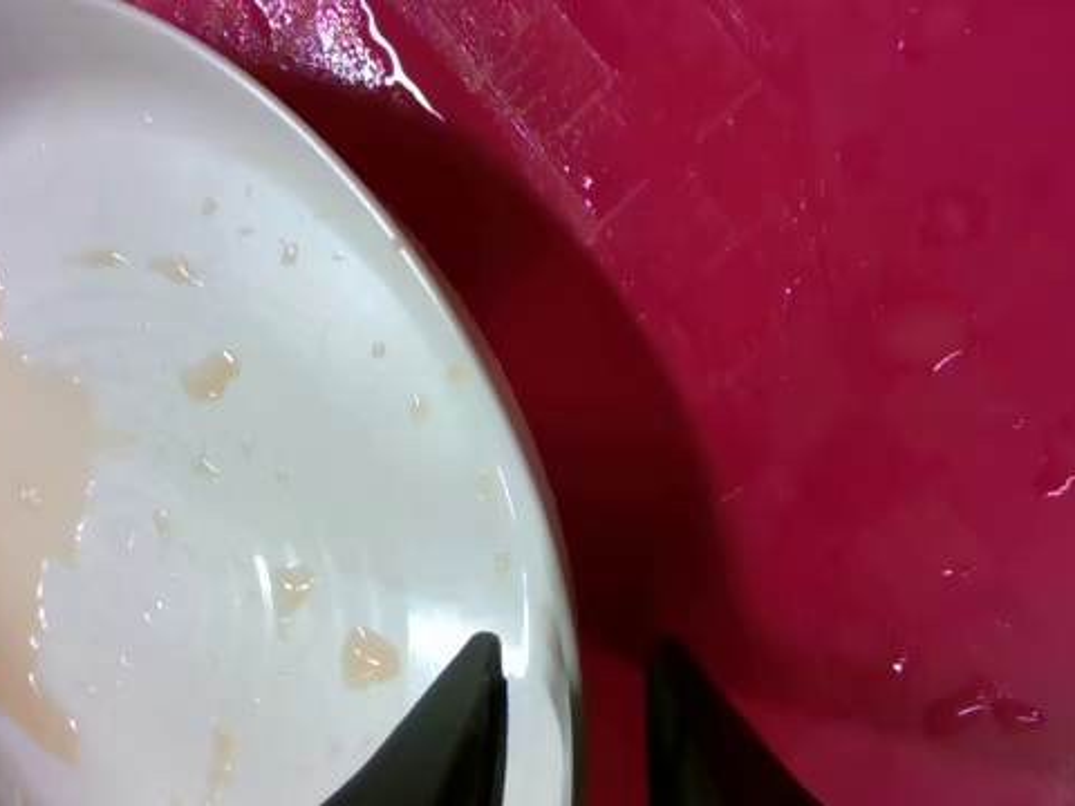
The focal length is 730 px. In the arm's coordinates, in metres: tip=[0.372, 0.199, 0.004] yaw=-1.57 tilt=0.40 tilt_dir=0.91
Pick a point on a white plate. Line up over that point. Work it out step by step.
White plate: at (68, 130)
Going straight down, the gripper lands at: (589, 642)
Offset right in the picture ≈ -0.089 m
Offset up in the picture ≈ 0.073 m
Picture right, in the arm's axes = (cos(yaw), sin(yaw)) = (cos(-1.57), sin(-1.57)) = (0.001, -1.000)
Picture up, in the arm's axes = (-sin(yaw), cos(yaw)) = (1.000, 0.001)
Move = offset right · picture right + offset up · picture up = -0.089 · (0.001, -1.000) + 0.073 · (1.000, 0.001) = (0.073, 0.089) m
New position = tip + move = (0.372, 0.199) + (0.073, 0.089) = (0.445, 0.288) m
Distance to move = √(0.073² + 0.089²) = 0.115 m
Lined up already (within 0.02 m)? 0.115 ≥ 0.02, so no
